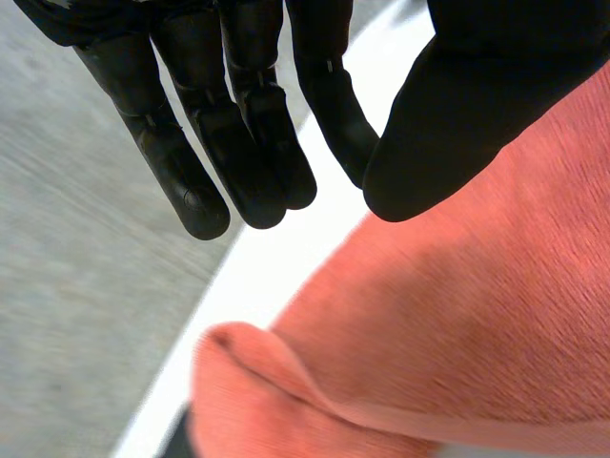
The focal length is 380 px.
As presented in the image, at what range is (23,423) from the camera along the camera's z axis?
416mm

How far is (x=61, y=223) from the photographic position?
469 mm

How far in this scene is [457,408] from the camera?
0.159 m

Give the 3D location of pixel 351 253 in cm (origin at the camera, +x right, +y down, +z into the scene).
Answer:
(3.5, 1.6, 28.9)

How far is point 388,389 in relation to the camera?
7.45 inches

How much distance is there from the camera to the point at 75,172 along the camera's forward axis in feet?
1.603

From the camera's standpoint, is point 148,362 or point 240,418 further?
point 148,362

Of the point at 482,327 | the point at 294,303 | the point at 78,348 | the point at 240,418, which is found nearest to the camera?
the point at 482,327

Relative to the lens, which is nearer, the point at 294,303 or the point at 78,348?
the point at 294,303

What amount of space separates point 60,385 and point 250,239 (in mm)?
289

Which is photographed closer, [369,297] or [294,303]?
[369,297]

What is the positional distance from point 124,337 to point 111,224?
0.494 ft

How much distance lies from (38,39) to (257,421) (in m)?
0.560

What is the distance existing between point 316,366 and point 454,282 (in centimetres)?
10.0

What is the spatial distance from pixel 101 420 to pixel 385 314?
1.382 ft

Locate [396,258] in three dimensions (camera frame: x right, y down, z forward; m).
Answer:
(0.060, 0.017, 0.247)

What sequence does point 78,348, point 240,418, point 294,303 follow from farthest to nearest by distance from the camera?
point 78,348, point 294,303, point 240,418

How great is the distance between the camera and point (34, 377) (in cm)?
42.8

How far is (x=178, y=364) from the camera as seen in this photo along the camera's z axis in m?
0.461

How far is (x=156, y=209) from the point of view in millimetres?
540

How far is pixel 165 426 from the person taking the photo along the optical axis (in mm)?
380

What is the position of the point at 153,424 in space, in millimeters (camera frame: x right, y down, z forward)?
(-168, 212, 410)

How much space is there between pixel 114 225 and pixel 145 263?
0.065 meters
